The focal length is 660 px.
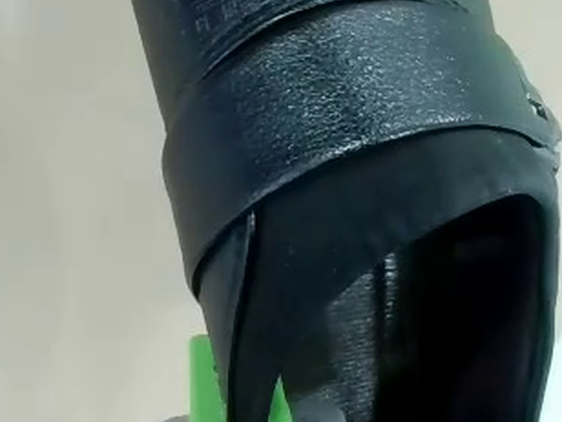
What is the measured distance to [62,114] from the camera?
0.276 meters

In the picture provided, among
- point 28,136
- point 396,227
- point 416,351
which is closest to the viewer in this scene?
point 396,227

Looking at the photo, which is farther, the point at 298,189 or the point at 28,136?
the point at 28,136

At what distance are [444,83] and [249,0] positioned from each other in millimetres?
32

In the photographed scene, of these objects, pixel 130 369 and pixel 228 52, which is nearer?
pixel 228 52

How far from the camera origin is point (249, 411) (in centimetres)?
9.9

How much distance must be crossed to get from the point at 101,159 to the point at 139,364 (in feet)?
0.372

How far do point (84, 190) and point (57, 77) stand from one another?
54 mm

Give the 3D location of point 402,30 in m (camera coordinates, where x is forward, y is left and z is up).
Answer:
(0.095, -0.019, 0.027)

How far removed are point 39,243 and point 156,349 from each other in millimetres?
86

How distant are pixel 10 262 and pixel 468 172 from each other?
25.2 cm

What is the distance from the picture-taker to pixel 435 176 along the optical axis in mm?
90

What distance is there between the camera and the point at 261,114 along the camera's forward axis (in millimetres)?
93

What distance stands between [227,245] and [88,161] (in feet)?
0.685

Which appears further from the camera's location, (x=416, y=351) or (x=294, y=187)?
(x=416, y=351)

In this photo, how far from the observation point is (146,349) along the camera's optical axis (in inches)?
13.07

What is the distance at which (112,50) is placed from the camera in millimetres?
275

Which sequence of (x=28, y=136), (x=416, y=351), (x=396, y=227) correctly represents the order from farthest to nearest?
1. (x=28, y=136)
2. (x=416, y=351)
3. (x=396, y=227)

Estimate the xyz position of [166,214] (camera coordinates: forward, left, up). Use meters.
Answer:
(0.311, 0.054, -0.002)

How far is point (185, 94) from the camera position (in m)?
0.104

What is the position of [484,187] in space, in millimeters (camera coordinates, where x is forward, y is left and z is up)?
(91, -29, 3)

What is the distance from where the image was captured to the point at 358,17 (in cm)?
9.5

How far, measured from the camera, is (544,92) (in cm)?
37.8
